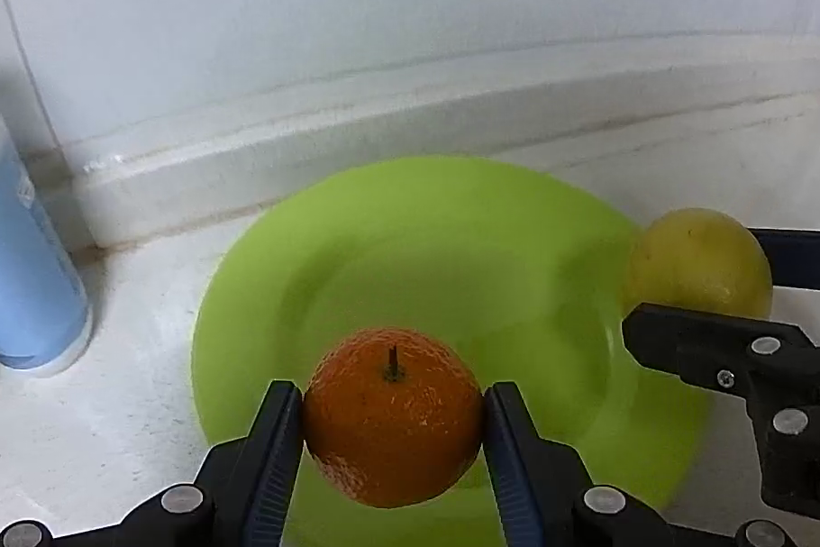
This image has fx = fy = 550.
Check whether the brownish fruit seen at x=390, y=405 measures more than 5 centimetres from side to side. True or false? False.
